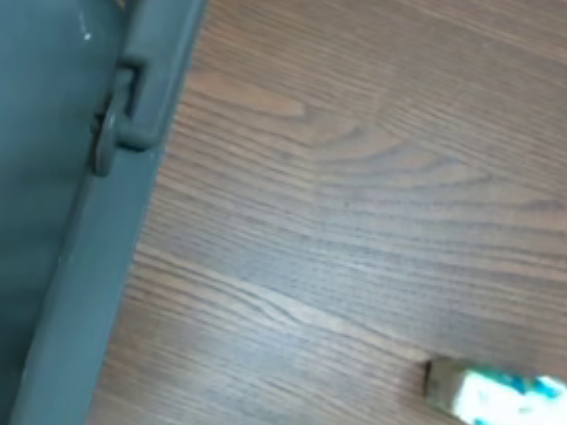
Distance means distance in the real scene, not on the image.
d(the spot at pixel column 299, row 280, the spot at pixel column 495, row 340)	13.7 centimeters
the spot at pixel column 294, row 388 depth from viewpoint	43.4 centimeters
viewer distance to the spot at pixel column 299, row 280	44.3 centimeters
the spot at pixel column 211, row 269 depth from viewpoint	43.2 centimeters
viewer distance to the spot at pixel column 495, row 340	46.5 centimeters
closer to viewer the spot at pixel column 209, row 186 vs the spot at pixel column 155, row 36	The spot at pixel column 155, row 36
the spot at pixel column 113, row 44 camera distance	40.8 centimeters
Euclidean the spot at pixel column 294, row 388–the spot at pixel column 209, row 186	14.1 centimeters
